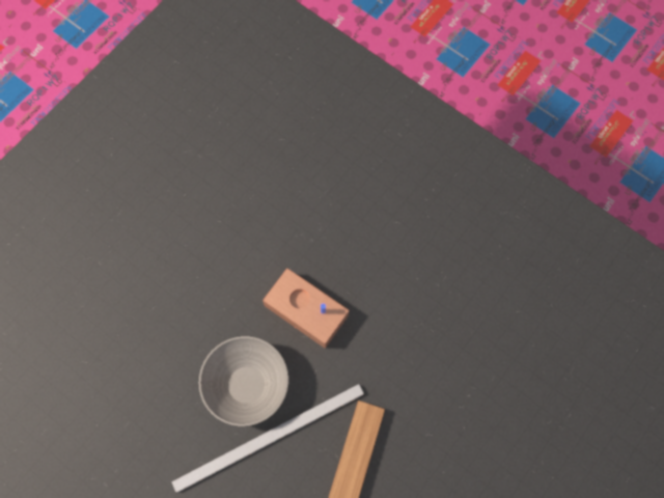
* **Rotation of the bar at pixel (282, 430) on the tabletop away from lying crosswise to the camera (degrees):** 27 degrees
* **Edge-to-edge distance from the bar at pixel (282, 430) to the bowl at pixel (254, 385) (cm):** 2.2 cm
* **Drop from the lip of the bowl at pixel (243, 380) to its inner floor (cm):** 3.1 cm
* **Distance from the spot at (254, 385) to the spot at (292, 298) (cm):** 9.8 cm
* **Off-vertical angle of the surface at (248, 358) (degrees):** 44 degrees
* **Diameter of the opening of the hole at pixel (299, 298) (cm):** 2.2 cm
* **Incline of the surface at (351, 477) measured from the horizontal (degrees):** 0 degrees
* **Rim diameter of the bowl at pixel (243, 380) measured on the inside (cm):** 8.6 cm
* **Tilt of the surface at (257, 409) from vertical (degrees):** 41 degrees
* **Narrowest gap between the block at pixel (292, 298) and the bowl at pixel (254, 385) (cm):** 3.5 cm
